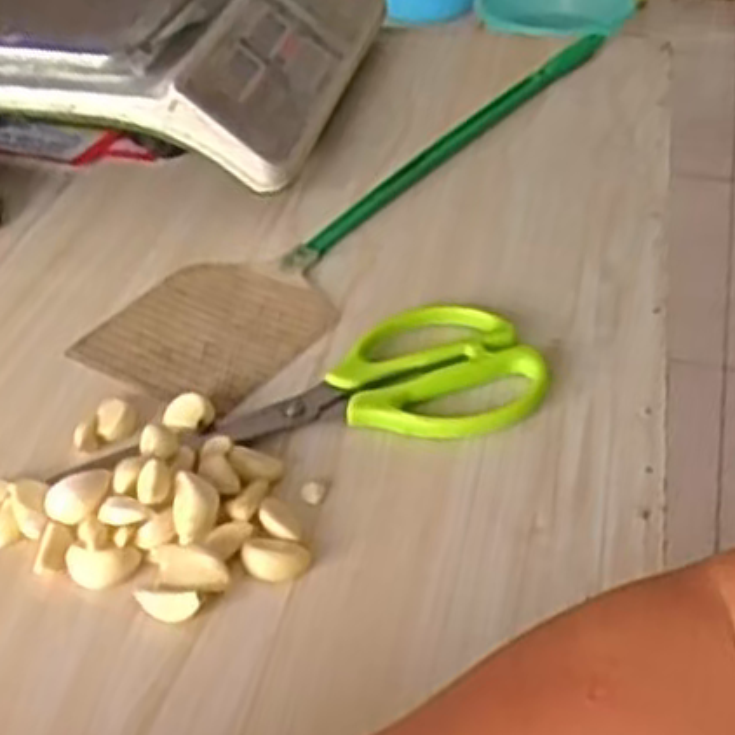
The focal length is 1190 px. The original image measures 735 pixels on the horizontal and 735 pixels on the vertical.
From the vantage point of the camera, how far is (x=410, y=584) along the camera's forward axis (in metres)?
0.500

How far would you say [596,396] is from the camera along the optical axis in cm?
59.6

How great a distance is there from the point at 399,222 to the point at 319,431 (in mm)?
193

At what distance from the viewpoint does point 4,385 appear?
2.048 ft

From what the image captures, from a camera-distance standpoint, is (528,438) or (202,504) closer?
(202,504)

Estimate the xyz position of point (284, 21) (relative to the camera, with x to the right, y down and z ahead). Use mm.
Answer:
(-59, -244, 842)

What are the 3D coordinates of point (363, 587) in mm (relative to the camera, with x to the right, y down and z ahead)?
(-2, 92, 499)

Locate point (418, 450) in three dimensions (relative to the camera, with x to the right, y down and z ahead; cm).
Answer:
(2.4, 3.9, 56.4)

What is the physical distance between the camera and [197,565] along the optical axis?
0.486 metres

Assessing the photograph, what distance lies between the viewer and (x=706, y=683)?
1.243 feet

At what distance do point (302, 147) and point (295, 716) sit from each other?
16.71 inches

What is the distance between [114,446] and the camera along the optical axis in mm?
569

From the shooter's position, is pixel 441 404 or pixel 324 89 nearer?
pixel 441 404

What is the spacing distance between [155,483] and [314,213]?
11.44 inches

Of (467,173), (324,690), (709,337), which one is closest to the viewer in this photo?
(324,690)

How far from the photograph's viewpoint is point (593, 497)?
53.7 cm

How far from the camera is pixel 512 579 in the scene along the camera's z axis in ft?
1.643

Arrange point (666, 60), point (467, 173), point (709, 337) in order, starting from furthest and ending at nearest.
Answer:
point (709, 337), point (666, 60), point (467, 173)

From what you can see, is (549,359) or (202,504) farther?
(549,359)

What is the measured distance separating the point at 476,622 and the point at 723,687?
0.126 m

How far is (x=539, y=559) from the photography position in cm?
50.8

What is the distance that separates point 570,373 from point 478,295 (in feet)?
0.257

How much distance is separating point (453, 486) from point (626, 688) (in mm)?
179
